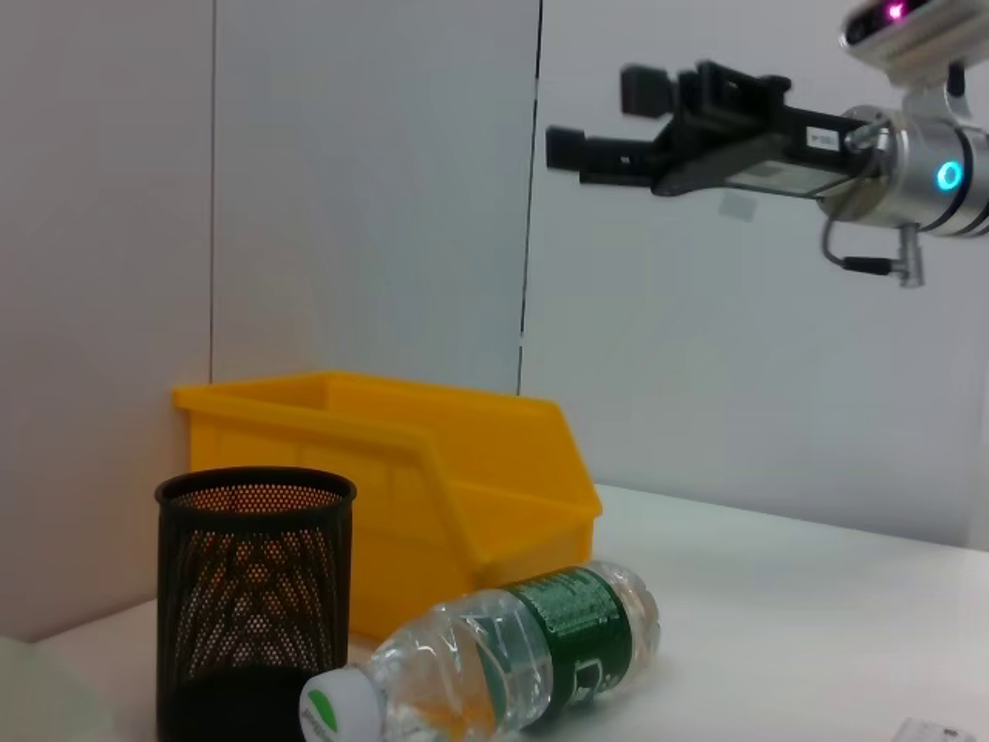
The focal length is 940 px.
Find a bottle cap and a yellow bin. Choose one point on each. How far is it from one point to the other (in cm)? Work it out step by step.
Bottle cap: at (337, 704), depth ~ 35.2 cm
Yellow bin: at (479, 498), depth ~ 58.8 cm
Difference in the image plane ~ 6.9 cm
Depth difference = 58.8 - 35.2 = 23.6 cm
Straight-line distance = sqrt(difference in the image plane**2 + depth difference**2) = sqrt(6.9**2 + 23.6**2) = 24.6 cm
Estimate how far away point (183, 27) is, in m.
0.523
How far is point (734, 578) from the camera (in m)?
0.632
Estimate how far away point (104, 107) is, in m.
0.486
